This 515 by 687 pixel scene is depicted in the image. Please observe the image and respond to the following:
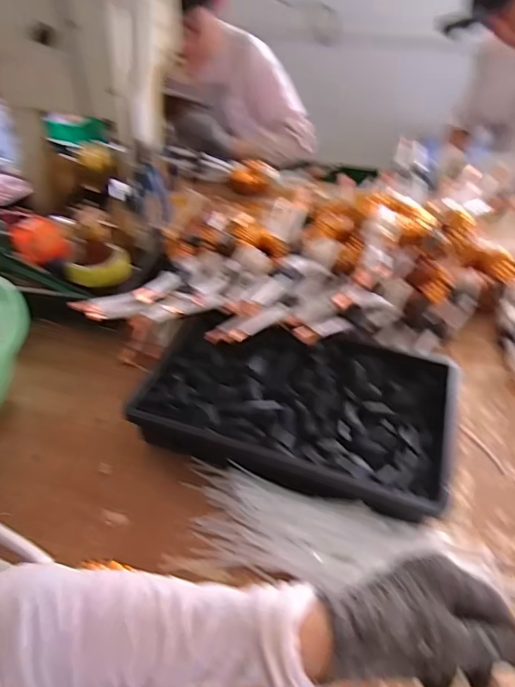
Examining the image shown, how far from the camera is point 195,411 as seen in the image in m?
0.588

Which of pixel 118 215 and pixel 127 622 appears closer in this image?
pixel 127 622

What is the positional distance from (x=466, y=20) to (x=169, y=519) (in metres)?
1.151

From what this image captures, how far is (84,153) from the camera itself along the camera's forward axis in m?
1.075

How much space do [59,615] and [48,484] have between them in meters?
0.324

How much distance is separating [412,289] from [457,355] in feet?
0.407

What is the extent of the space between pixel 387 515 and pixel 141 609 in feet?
1.009

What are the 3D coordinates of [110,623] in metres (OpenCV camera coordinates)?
(-0.087, 0.166, 0.288)

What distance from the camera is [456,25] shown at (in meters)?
1.070

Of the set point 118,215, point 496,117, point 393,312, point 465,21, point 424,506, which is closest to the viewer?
point 424,506

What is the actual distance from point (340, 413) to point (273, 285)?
197mm

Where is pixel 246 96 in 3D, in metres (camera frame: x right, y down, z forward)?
(-0.030, -0.660, 1.315)

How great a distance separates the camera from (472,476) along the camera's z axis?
0.590m

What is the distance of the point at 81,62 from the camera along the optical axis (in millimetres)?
777

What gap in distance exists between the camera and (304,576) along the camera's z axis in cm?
48.4

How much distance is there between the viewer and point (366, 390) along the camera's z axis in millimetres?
655

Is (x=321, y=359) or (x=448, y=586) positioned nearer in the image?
(x=448, y=586)

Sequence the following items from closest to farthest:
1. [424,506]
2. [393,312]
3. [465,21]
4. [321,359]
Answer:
[424,506] < [321,359] < [393,312] < [465,21]

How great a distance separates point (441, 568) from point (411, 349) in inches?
18.28

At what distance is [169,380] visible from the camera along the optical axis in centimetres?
60.9

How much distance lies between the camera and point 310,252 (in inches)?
30.05

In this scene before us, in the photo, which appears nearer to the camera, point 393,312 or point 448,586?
point 448,586

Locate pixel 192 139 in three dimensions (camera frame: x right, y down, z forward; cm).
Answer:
(-15.7, -49.2, 118.3)
